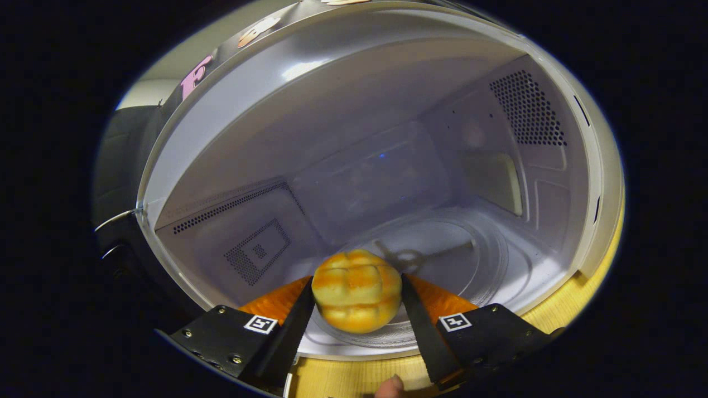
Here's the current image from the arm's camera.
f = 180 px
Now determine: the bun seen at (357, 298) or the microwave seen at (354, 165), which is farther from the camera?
microwave

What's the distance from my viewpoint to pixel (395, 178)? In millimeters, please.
301

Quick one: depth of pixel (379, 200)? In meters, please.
0.317

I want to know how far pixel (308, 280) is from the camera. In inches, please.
5.1

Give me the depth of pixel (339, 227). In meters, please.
0.339

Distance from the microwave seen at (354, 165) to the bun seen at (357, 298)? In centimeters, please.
23.9

